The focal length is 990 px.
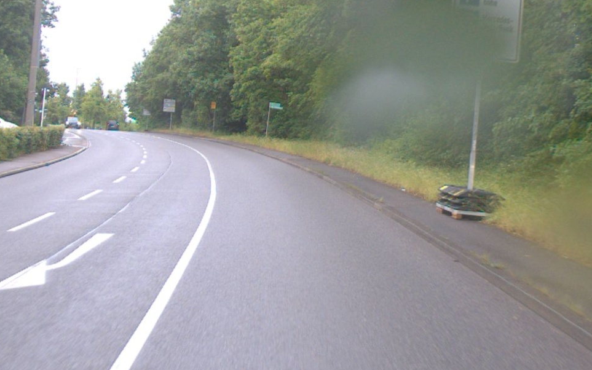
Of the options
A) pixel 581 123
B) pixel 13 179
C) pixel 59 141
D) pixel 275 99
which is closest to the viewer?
pixel 581 123

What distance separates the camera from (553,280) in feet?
32.3

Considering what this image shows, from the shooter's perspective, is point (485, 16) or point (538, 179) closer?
point (485, 16)

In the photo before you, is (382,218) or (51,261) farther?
(382,218)

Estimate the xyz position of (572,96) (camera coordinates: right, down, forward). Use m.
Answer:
(6.21, -1.88, 22.01)

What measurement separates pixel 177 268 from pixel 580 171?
1038 cm

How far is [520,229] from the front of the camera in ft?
47.3

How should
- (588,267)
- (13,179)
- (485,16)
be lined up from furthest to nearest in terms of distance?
(13,179) → (485,16) → (588,267)

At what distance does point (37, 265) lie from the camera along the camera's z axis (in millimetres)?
10866

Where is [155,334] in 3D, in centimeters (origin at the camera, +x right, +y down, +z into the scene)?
(-105, 106, 753)

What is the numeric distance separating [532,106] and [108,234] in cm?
1101

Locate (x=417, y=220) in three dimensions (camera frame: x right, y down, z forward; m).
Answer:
(1.93, 0.54, 15.86)

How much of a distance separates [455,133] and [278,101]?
41.0 metres

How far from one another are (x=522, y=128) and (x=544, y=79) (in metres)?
2.57

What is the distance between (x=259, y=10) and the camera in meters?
72.4

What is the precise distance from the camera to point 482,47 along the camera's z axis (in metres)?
17.2

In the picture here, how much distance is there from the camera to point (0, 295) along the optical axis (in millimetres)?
8938

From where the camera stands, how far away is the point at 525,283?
936 centimetres

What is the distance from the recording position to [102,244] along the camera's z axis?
42.2 ft

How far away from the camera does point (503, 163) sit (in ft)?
85.5

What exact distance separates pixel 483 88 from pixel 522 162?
449 cm

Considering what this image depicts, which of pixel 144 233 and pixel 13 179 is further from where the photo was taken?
pixel 13 179

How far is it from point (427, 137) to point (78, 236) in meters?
22.0
